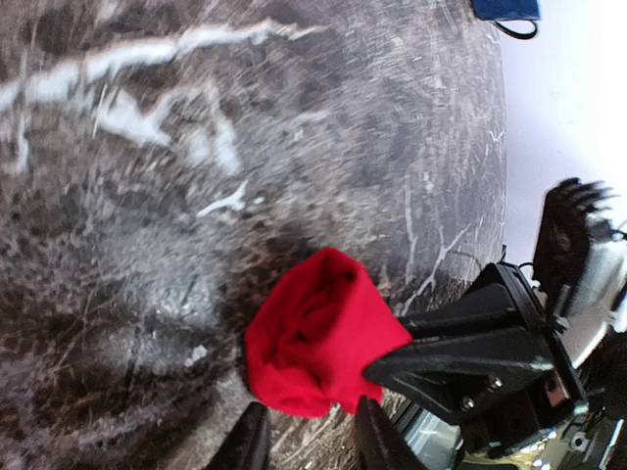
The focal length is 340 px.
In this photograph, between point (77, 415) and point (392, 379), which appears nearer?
point (77, 415)

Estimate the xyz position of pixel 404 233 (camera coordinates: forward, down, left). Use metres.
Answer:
(0.188, -0.002, -0.057)

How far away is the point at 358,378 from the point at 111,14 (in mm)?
145

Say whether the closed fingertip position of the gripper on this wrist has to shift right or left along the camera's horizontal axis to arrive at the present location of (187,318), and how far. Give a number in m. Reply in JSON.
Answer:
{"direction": "left", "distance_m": 0.035}

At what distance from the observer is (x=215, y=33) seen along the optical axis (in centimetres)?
8.1

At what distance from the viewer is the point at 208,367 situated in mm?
94

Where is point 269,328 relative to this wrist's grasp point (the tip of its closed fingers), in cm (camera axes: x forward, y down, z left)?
(1.6, -2.2, 1.4)

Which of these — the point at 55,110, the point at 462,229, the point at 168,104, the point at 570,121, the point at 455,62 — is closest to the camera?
the point at 55,110

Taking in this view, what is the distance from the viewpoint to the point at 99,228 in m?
0.066

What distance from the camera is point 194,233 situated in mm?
86

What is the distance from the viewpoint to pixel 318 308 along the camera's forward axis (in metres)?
0.109

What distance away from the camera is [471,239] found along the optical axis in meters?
0.338

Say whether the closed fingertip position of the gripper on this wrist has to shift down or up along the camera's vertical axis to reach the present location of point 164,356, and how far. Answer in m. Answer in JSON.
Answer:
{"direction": "up", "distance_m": 0.019}

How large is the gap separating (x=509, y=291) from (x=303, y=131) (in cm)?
12.5

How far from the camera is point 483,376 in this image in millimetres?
137

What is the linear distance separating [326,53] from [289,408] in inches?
5.35

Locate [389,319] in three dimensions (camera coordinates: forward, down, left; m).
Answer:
(0.124, 0.032, -0.032)

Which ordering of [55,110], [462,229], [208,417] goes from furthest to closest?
[462,229] > [208,417] > [55,110]

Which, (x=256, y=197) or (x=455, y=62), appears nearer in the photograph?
(x=256, y=197)

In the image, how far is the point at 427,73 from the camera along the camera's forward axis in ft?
0.653

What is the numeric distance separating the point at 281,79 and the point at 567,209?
0.367ft

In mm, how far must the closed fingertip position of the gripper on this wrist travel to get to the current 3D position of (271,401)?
24

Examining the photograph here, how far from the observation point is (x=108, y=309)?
6.9 cm

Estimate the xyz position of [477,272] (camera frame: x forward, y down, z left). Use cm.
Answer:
(39.2, 4.7, -22.1)

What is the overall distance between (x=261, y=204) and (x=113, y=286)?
0.167 feet

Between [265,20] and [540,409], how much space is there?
0.202 m

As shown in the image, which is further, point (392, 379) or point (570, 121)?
point (570, 121)
